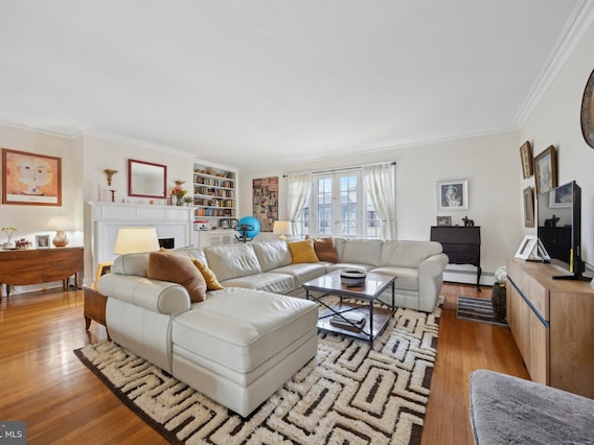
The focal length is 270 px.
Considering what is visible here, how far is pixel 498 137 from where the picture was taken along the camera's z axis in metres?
4.32

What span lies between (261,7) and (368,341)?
2.63 m

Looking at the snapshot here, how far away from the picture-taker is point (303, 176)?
6087mm

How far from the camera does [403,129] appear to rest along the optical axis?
13.9 ft

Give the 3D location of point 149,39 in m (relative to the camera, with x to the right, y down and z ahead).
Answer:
(-1.18, -1.46, 2.07)

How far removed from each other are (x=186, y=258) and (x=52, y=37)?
2022 millimetres

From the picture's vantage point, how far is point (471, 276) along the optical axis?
14.9 feet

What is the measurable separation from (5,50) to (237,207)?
16.8ft

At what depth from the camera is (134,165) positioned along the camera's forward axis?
462 centimetres

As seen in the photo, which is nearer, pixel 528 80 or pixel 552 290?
pixel 552 290

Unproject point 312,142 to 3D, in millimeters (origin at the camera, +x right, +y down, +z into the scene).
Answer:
(268, -1492, 4966)

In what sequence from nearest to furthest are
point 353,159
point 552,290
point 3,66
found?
point 552,290
point 3,66
point 353,159

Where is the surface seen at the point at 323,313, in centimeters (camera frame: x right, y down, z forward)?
(28, 99, 289)

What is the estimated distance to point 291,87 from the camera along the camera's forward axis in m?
2.87

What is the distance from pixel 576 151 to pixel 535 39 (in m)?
0.98

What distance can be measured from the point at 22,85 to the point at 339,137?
4134 millimetres

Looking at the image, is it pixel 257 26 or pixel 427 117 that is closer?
pixel 257 26

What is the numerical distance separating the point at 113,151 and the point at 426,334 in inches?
203

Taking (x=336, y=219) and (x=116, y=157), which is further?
(x=336, y=219)

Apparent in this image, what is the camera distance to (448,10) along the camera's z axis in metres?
1.88

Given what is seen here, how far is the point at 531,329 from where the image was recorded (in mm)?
1766

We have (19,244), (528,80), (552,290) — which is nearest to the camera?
(552,290)

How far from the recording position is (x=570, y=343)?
142 cm
